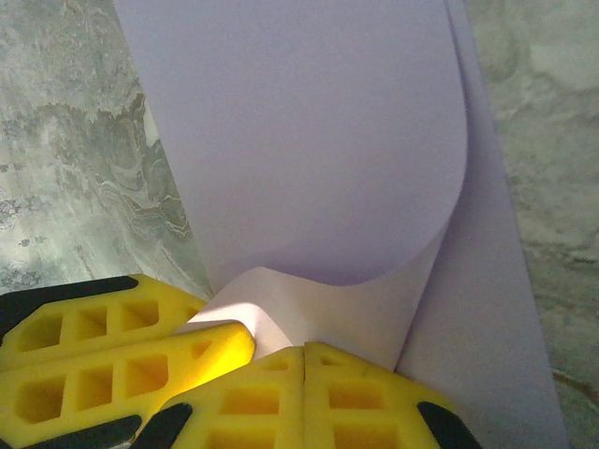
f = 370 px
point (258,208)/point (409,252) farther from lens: point (258,208)
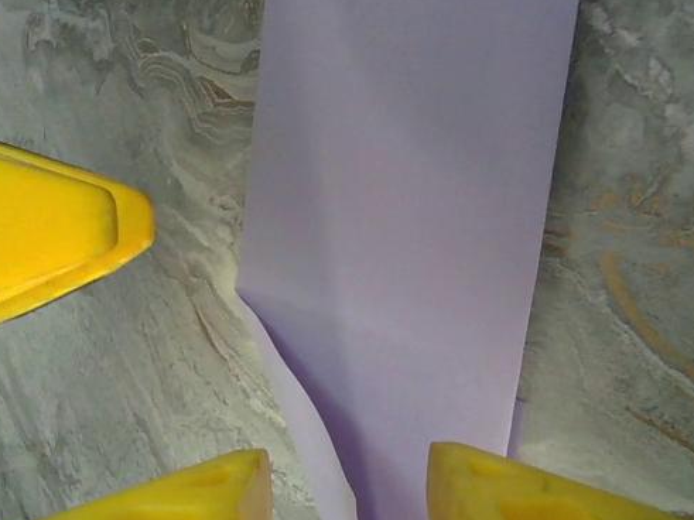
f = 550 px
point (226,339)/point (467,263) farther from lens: point (226,339)
